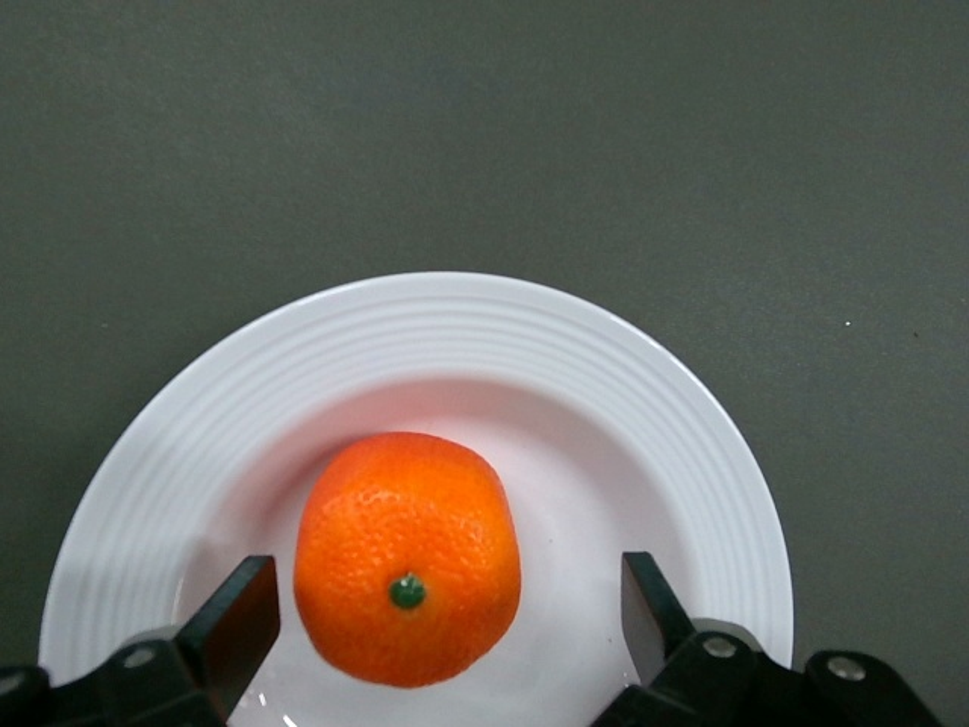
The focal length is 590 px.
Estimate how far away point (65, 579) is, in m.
0.16
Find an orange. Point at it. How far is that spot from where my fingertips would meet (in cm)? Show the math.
Where the fingertips would meet: at (452, 591), depth ~ 16.4 cm
Orange: at (409, 571), depth ~ 13.7 cm
Forward = object depth - fingertip depth = 13.7 - 16.4 = -2.7 cm
Right of the fingertips ~ -0.8 cm
Down from the fingertips ~ -1.5 cm
Straight-line distance = sqrt(forward**2 + right**2 + down**2) = sqrt((-2.7)**2 + (-0.8)**2 + (-1.5)**2) = 3.2 cm
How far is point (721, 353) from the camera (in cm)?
22.2
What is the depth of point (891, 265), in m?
0.23
